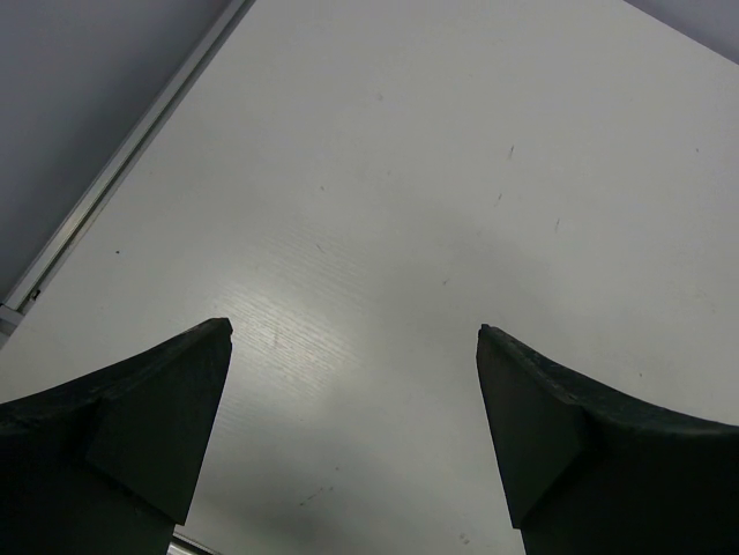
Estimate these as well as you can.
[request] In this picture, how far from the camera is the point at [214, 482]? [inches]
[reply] Estimated at 13.4 in.
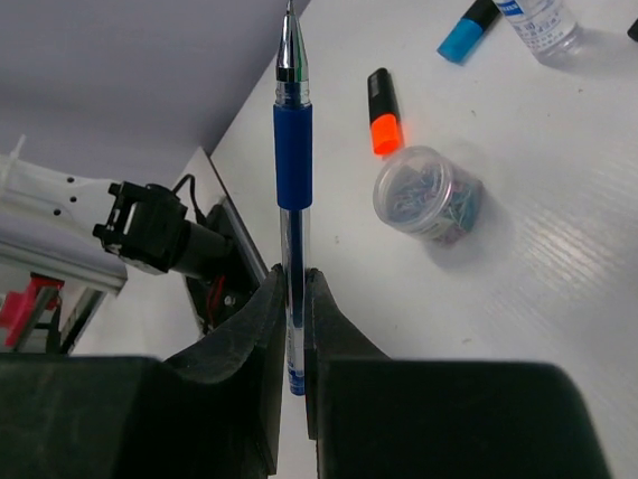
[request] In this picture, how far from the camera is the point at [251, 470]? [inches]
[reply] Estimated at 2.8 in.
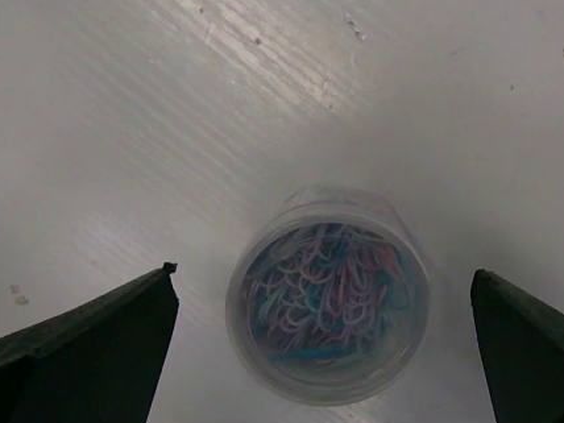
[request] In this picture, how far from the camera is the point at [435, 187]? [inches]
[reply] Estimated at 7.4 in.
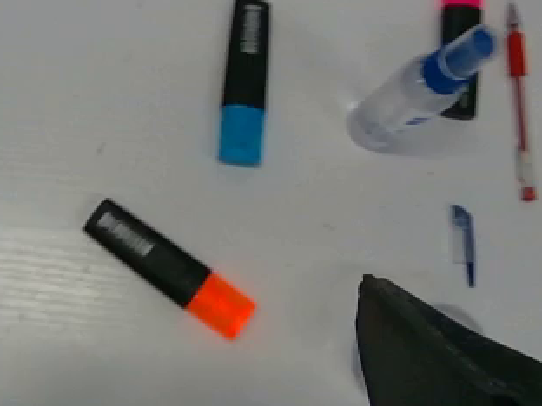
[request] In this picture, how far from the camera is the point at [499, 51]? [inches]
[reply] Estimated at 18.6 in.
